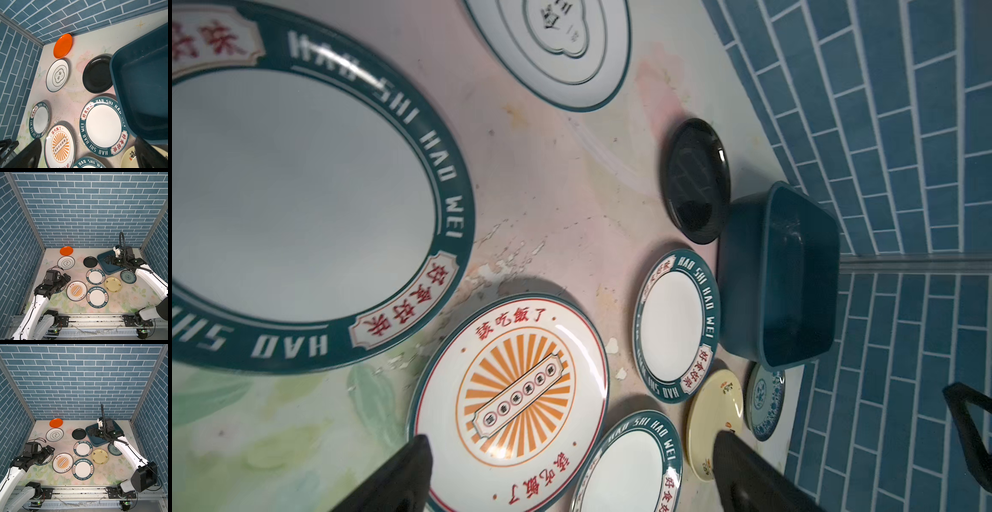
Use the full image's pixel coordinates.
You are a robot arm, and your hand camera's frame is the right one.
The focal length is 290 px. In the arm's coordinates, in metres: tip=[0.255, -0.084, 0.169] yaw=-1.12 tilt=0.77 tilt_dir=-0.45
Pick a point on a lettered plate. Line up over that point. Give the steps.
Lettered plate: at (304, 192)
Spot straight below the gripper: (447, 353)
Error right in the image ≈ -0.075 m
Error up in the image ≈ 0.100 m
Image right, in the arm's axes = (cos(yaw), sin(yaw)) = (cos(-1.12), sin(-1.12)) = (0.436, -0.900)
Image up, in the arm's axes = (-sin(yaw), cos(yaw)) = (0.900, 0.436)
Move = error right × image right + error up × image up = -0.075 × (0.436, -0.900) + 0.100 × (0.900, 0.436) = (0.057, 0.111) m
New position = tip + move = (0.255, -0.084) + (0.057, 0.111) = (0.312, 0.027) m
Length of the move = √(0.057² + 0.111²) = 0.125 m
Lined up to begin with (within 0.02 m)? 0.125 ≥ 0.02, so no
